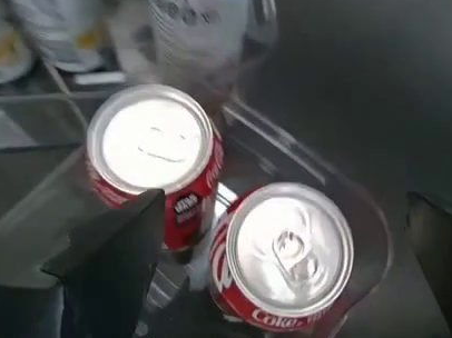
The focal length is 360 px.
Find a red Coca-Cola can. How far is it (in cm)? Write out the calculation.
Location: (283, 241)
Edges: (213, 243), (351, 270)
Span in pixels = √((351 − 213)² + (270 − 243)²) = 141 px
True span ≈ 6.1 cm
Distance from the camera = focal length × true span / span in pixels = 360 × 6.1 / 141 = 15.6 cm
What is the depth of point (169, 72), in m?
0.240
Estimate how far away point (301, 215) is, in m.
0.163
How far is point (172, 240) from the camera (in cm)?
19.3
